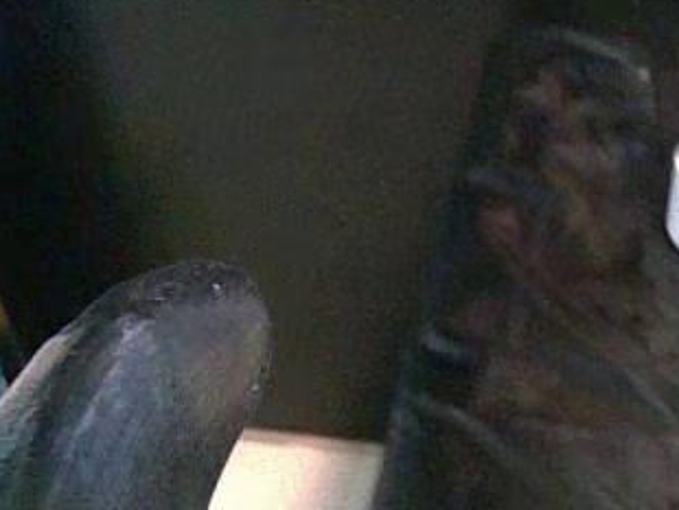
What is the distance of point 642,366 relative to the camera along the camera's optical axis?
0.307 meters

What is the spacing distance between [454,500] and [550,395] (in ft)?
0.189

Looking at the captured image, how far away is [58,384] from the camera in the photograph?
71mm

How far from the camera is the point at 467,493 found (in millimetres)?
268

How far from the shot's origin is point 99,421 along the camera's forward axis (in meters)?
0.070

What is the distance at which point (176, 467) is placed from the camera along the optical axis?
0.265 ft

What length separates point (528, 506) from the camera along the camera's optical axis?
260mm

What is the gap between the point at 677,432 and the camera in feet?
0.910

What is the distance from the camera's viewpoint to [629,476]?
265 mm

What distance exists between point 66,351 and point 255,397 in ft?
0.104

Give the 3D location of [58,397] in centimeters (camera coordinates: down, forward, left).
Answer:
(1.1, 7.0, 2.1)

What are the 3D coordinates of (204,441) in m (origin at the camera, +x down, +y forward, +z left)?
(0.018, 0.088, 0.013)

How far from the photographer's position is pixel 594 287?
35.3 centimetres

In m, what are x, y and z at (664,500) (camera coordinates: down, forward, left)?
(0.075, 0.255, -0.099)
